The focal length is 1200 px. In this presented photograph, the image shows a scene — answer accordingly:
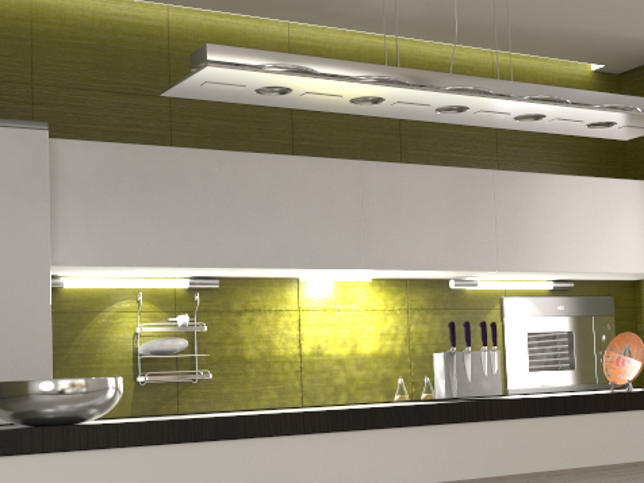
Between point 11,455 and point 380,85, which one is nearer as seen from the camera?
point 11,455

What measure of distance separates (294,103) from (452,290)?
6.66 ft

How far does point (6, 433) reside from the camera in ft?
8.16

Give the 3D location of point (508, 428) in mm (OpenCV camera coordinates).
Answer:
(482, 484, 3075)

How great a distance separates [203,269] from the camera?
4419 millimetres

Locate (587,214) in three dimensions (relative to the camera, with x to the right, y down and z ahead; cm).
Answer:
(117, -12, 523)

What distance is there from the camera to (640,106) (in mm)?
3824

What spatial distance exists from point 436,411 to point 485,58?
284cm

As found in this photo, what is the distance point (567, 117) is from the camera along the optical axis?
368cm

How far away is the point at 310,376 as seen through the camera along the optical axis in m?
4.86

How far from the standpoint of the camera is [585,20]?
498 cm

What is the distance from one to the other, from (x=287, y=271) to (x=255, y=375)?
0.46 metres

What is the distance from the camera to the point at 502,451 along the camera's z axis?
10.0 feet

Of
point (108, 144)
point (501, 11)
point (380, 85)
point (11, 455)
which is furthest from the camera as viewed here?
point (501, 11)

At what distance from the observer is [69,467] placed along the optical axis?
254 centimetres

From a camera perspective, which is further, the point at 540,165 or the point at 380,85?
the point at 540,165

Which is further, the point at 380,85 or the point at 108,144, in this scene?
the point at 108,144

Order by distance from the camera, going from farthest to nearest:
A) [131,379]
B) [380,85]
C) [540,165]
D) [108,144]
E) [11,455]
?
[540,165] → [131,379] → [108,144] → [380,85] → [11,455]

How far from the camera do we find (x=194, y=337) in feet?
15.3

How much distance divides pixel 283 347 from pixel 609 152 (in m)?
2.02

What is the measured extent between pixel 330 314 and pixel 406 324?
0.37 m

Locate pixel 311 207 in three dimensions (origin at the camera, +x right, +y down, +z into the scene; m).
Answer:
(-0.04, -0.13, 4.58)

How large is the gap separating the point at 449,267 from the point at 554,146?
3.65 feet
